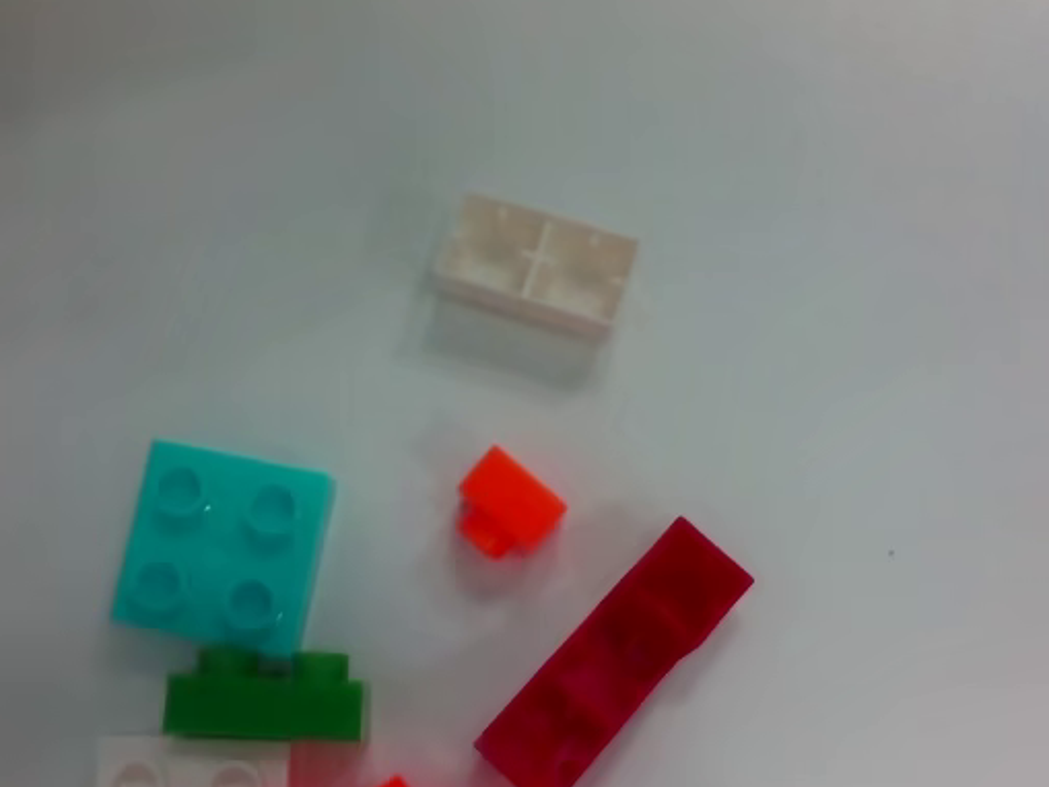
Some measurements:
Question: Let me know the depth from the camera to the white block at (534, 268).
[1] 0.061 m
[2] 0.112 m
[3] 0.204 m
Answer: 3

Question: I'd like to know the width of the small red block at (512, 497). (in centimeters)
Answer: 1.6 cm

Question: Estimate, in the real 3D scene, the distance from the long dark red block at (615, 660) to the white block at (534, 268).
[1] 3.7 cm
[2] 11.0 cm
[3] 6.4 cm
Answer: 3

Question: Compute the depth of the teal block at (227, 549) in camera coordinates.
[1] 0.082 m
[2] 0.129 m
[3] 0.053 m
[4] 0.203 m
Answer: 4

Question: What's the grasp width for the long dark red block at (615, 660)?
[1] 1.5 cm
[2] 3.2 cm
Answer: 1

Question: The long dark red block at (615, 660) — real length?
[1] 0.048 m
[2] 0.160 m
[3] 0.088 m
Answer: 1

